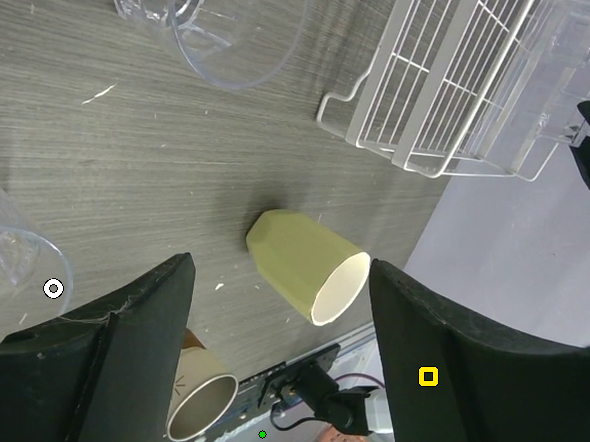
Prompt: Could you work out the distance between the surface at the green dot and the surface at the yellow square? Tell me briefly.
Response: Looks like 751 millimetres.

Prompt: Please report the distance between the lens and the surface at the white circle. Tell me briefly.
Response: About 293 millimetres from the camera.

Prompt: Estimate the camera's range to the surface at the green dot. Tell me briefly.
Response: 742 millimetres, roughly.

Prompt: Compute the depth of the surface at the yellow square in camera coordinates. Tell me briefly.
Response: It's roughly 90 millimetres from the lens.

